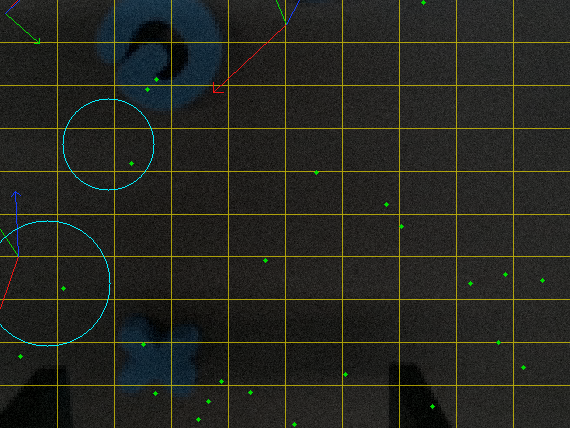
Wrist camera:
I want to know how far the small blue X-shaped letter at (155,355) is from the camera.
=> 17.8 centimeters.
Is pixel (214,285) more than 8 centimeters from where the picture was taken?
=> Yes.
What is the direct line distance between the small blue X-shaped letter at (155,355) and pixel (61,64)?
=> 9.0 centimeters.
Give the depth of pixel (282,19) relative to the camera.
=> 15.1 centimeters.
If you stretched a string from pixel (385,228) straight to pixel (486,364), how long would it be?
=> 5.7 centimeters.
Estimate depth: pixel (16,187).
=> 16.7 centimeters.
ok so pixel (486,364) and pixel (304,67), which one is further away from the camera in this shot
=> Pixel (486,364).
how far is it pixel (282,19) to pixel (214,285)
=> 8.1 centimeters.
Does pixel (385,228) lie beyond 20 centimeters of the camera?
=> No.
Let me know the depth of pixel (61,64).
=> 15.5 centimeters.
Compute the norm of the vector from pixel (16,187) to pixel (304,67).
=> 9.1 centimeters.
